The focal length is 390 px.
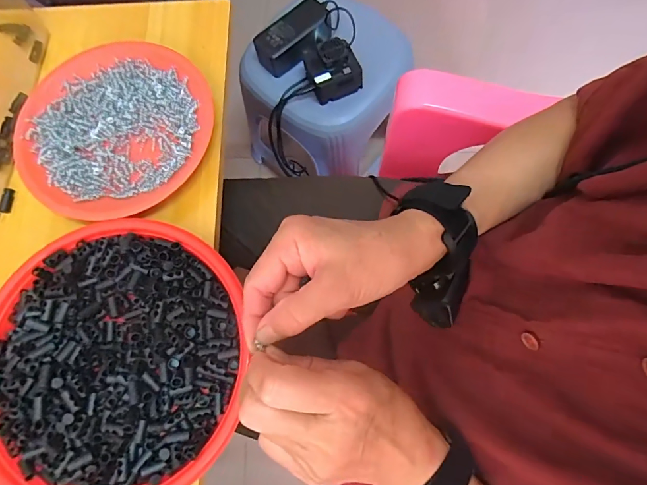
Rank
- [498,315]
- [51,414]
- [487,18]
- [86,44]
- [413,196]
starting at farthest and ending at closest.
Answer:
[487,18] > [86,44] > [51,414] > [498,315] > [413,196]

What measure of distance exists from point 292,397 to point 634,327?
7.26 inches

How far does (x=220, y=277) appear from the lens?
0.35 meters

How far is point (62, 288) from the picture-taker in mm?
352

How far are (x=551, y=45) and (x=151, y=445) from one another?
1866 mm

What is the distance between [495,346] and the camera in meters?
0.28

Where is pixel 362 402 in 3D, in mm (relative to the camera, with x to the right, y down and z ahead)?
(22, 88, 213)

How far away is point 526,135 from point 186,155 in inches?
12.21

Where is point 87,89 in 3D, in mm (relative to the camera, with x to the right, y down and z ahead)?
(-248, -162, 427)

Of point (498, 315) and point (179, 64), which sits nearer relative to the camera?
point (498, 315)

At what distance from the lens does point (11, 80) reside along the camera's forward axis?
45.6cm

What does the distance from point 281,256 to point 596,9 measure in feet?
6.09

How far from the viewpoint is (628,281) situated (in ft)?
0.65

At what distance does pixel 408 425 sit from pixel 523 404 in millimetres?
79

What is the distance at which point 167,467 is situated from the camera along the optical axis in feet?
1.05

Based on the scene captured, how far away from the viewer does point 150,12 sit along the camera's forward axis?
0.47 m

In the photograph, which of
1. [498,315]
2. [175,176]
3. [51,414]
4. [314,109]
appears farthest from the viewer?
[314,109]

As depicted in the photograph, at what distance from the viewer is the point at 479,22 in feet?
4.74

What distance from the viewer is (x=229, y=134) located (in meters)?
0.96

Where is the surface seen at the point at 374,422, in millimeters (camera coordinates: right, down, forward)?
(29, 101, 218)

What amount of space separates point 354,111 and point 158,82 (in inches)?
12.66

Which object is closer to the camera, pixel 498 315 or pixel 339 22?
pixel 498 315

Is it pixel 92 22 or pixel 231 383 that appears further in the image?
pixel 92 22
